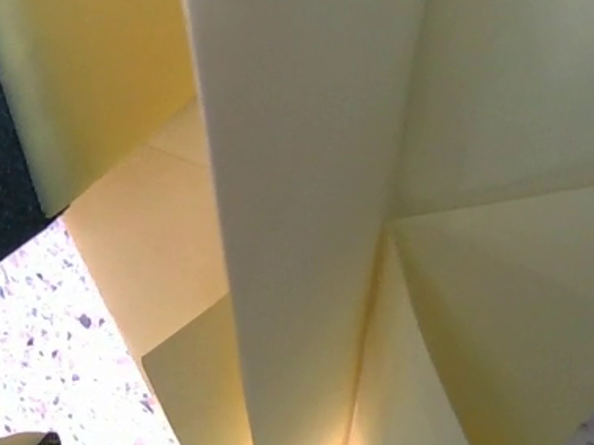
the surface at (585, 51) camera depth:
3.3 inches
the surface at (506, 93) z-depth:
3.5 inches
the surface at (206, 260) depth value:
4.6 inches
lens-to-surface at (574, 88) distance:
3.4 inches
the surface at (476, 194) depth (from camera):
3.7 inches
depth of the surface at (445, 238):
3.7 inches
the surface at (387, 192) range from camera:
3.7 inches
